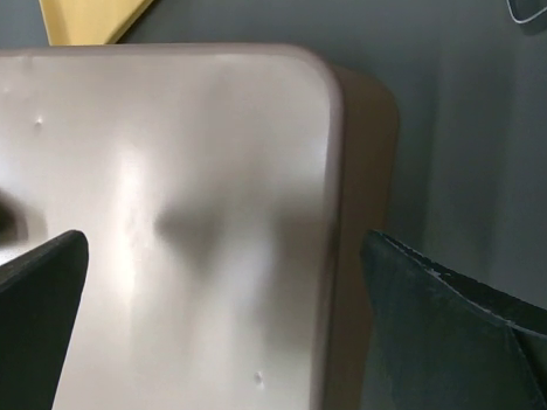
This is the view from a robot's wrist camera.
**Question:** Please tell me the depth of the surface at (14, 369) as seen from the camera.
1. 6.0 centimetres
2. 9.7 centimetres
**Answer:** 2.

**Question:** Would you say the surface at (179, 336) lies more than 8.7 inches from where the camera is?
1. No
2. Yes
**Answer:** 1.

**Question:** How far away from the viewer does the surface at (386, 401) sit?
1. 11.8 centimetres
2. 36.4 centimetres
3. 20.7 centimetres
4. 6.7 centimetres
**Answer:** 3.

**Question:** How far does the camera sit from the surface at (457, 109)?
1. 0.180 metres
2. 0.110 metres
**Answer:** 1.

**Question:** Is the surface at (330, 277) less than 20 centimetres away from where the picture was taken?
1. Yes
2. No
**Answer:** 1.

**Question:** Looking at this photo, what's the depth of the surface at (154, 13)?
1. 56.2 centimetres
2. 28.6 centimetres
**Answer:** 2.

